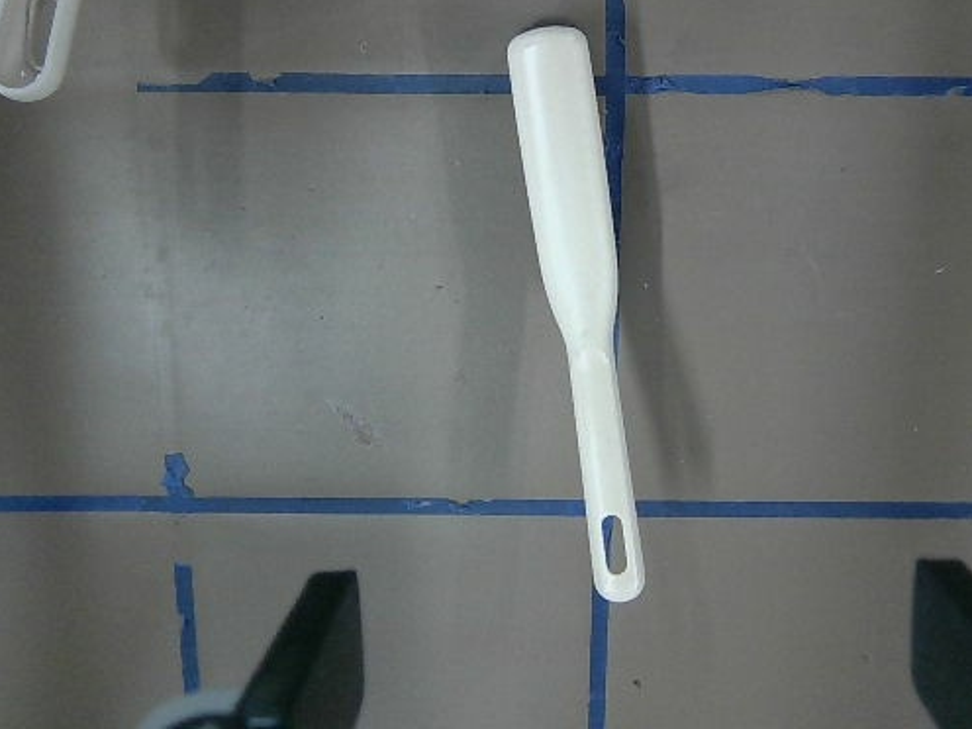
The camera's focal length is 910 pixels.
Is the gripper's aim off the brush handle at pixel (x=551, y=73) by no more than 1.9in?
No
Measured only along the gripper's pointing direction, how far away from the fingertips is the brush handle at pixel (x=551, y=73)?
Approximately 290mm
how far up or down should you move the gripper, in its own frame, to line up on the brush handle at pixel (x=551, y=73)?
Up: 115mm
